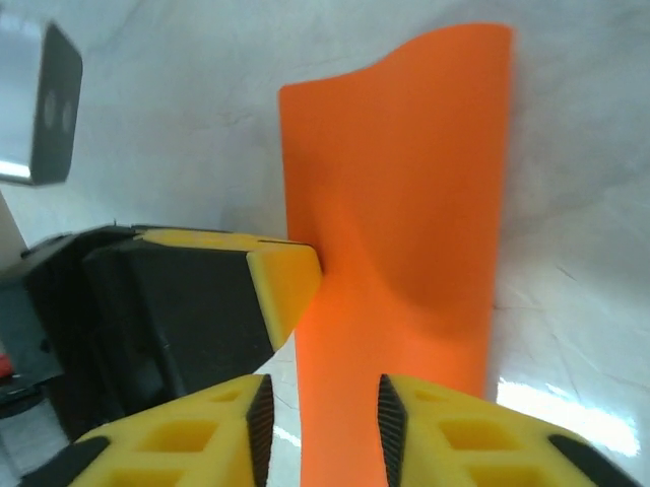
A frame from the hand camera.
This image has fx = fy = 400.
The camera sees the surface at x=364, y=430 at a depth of 163mm.
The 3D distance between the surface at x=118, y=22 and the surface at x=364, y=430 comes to 224mm.
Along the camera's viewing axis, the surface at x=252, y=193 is 173mm out.
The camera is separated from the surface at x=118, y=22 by 196mm.
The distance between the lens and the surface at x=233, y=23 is 161mm.
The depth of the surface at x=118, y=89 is 206mm.
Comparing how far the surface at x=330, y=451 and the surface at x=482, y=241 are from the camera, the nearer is the surface at x=482, y=241.
